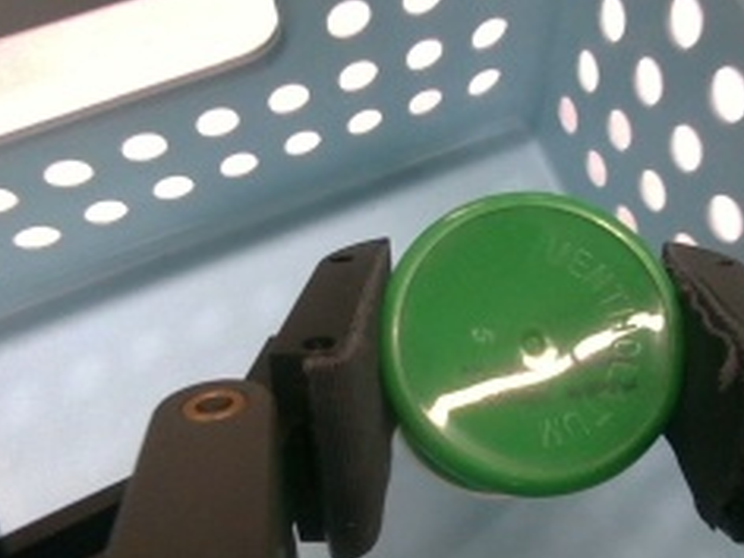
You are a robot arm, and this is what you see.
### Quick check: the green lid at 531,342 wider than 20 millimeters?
Yes.

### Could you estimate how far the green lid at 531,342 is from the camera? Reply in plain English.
The distance between the lens and the green lid at 531,342 is 9.7 centimeters.

